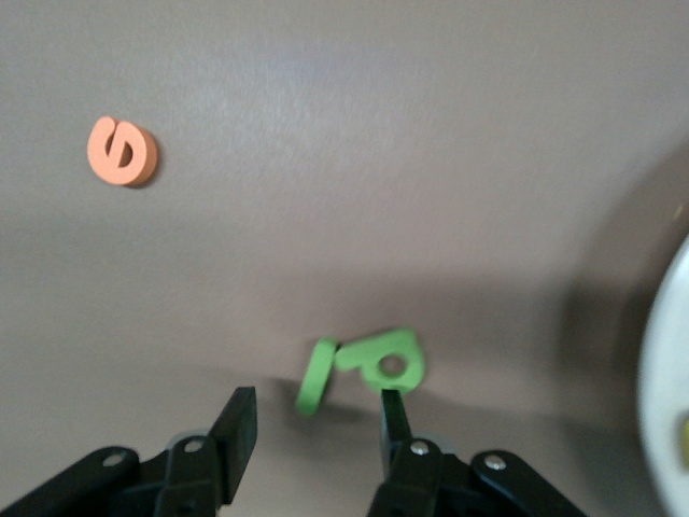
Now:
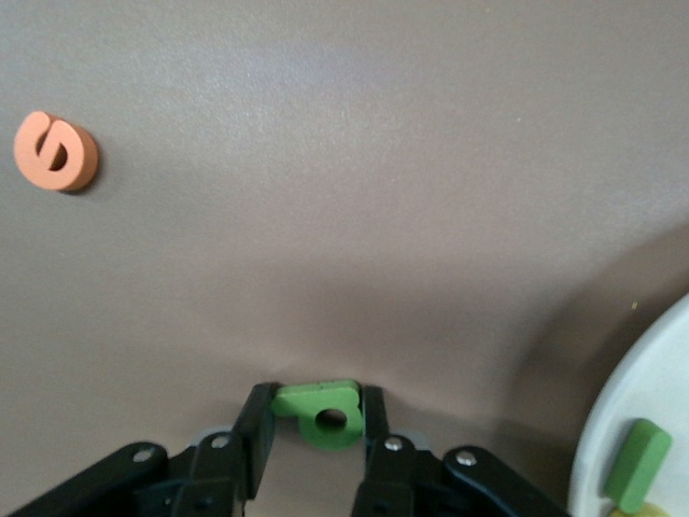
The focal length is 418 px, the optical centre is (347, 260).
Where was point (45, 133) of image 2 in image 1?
[112, 134]
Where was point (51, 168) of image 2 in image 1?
[118, 165]
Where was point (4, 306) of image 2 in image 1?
[88, 291]
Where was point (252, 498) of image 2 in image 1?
on the gripper
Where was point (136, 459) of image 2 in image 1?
on the gripper
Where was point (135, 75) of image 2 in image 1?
[180, 79]
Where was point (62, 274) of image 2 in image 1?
[134, 257]
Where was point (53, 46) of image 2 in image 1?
[112, 65]
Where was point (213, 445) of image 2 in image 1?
on the gripper
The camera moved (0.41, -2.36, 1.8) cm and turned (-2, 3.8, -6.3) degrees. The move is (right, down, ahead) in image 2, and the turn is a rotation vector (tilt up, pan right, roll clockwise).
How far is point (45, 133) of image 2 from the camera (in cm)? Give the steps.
Match in image 1: (112, 134)
Lens distortion: small
With the camera's turn undone = (112, 134) rotated by (2, -3.8, 6.3) degrees = (88, 84)
Shift in y = 84 - 133 = -49 px
Pixels from centre = 84 - 260 = -176 px
Depth = (focal length * move down - pixels from centre * move ahead) / shift = (418 * (-2.36) - (-176) * 1.8) / (-49) = (-986.48 - (-316.8)) / (-49) = -669.68 / (-49) = 13.7 cm
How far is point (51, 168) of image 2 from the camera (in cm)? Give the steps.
Match in image 1: (118, 165)
Lens distortion: small
With the camera's turn undone = (118, 165) rotated by (2, -3.8, 6.3) degrees = (92, 118)
Shift in y = 118 - 168 = -50 px
Pixels from centre = 118 - 260 = -142 px
Depth = (focal length * move down - pixels from centre * move ahead) / shift = (418 * (-2.36) - (-142) * 1.8) / (-50) = (-986.48 - (-255.6)) / (-50) = -730.88 / (-50) = 14.6 cm
